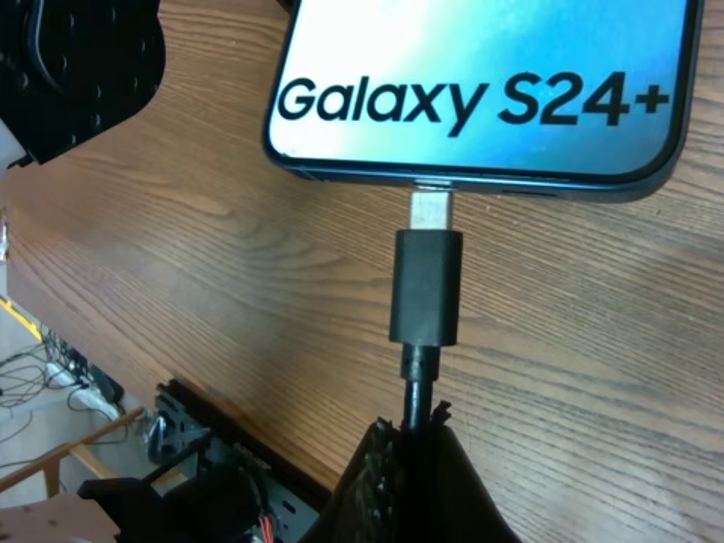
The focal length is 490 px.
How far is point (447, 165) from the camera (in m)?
0.082
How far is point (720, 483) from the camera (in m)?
0.267
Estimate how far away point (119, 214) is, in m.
0.535
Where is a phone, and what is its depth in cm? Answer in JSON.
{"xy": [521, 97], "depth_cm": 7.9}
